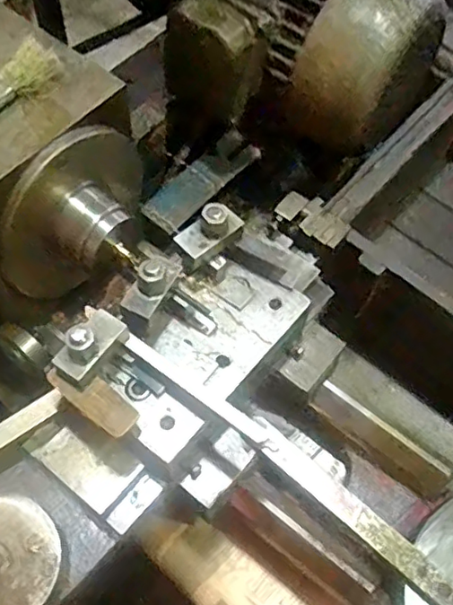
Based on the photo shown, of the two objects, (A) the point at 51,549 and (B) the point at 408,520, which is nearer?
(A) the point at 51,549

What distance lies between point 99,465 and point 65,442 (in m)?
0.032

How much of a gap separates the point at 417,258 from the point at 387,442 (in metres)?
0.292

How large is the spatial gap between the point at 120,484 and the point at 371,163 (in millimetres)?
433

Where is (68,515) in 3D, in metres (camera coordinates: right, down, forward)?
(-0.121, 0.163, 0.422)

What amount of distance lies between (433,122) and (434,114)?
13 mm

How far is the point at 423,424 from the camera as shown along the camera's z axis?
641 mm

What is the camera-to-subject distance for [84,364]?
39.5 cm

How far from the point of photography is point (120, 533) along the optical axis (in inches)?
16.53

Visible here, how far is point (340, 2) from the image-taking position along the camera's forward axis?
57.4 centimetres

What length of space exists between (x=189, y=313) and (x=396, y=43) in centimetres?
32.2

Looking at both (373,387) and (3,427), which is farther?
(373,387)

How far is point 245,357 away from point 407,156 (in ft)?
1.135

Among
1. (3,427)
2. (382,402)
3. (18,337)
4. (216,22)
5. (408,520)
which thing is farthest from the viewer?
(382,402)

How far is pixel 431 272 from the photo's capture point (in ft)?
2.297

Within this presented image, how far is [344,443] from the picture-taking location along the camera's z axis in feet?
1.671

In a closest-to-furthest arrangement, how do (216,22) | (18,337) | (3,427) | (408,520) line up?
(3,427) → (408,520) → (18,337) → (216,22)

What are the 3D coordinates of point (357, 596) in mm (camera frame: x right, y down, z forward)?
(104, 232, 432)

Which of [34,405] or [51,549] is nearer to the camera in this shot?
[51,549]

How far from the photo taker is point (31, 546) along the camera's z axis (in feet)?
1.271

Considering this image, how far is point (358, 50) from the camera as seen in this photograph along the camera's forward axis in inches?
22.62

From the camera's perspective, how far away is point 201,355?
1.452ft

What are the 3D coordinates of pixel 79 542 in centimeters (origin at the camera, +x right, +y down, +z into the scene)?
(-11.1, 18.1, 41.3)
